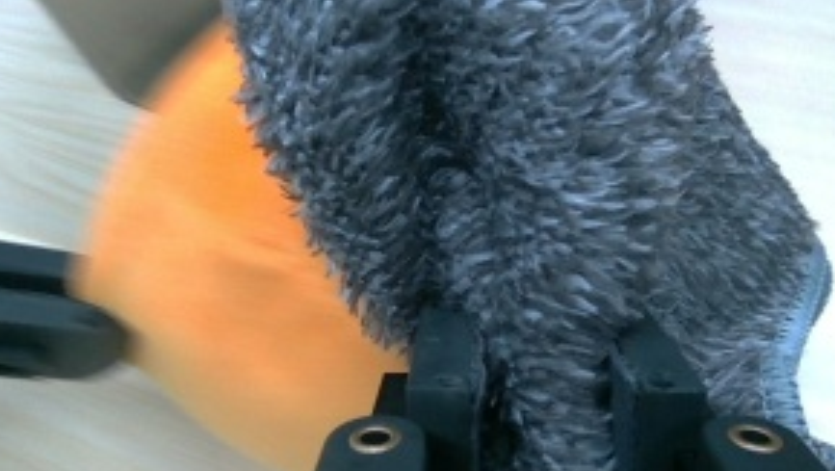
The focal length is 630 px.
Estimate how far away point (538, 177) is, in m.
0.083
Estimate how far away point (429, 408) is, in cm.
7.5
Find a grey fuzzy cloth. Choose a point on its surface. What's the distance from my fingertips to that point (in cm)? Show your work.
Where the fingertips would meet: pixel (522, 334), depth ≈ 11.2 cm
Grey fuzzy cloth: pixel (521, 163), depth ≈ 8.3 cm
Forward = object depth - fingertip depth = 8.3 - 11.2 = -2.9 cm
Right of the fingertips ≈ -0.2 cm
Down from the fingertips ≈ -2.4 cm
Distance = √(forward² + right² + down²) = √((-2.9)² + (-0.2)² + (-2.4)²) = 3.8 cm
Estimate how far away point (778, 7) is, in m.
0.330
